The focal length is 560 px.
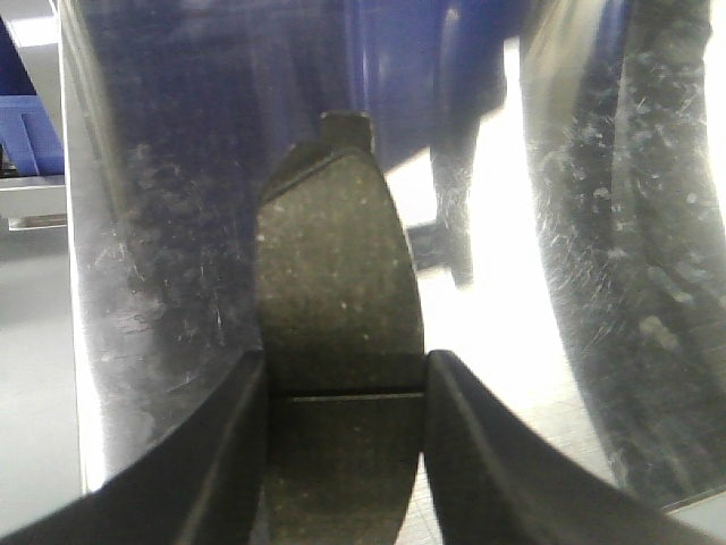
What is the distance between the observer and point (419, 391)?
0.11 meters

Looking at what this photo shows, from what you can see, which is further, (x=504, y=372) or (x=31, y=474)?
(x=31, y=474)

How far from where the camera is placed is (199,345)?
0.921 feet

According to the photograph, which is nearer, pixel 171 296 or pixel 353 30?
pixel 171 296

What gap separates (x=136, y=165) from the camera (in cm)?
33.4

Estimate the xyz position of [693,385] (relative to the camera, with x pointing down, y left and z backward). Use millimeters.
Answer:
(73, -184, -300)

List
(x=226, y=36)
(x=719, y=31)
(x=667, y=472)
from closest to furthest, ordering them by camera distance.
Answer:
(x=667, y=472) → (x=226, y=36) → (x=719, y=31)

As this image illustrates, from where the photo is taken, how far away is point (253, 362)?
0.357 feet

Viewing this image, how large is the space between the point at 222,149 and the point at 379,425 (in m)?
0.27

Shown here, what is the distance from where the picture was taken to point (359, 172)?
0.11m

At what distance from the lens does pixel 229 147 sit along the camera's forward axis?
349 mm

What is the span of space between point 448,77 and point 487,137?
0.06 metres

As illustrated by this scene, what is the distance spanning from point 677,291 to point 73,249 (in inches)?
13.51

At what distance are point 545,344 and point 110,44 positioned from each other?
0.34m

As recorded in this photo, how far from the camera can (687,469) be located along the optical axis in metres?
0.28

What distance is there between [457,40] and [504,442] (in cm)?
39.3

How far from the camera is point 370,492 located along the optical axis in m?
0.12

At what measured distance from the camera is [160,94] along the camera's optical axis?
1.192 feet

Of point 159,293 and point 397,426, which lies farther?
point 159,293

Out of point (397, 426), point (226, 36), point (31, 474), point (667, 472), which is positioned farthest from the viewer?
point (31, 474)

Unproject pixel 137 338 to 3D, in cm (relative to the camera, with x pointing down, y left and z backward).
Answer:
(4.5, 10.5, -27.9)

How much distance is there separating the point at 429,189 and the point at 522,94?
0.12m

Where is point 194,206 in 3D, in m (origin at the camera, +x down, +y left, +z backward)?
(-0.024, 0.089, -0.324)
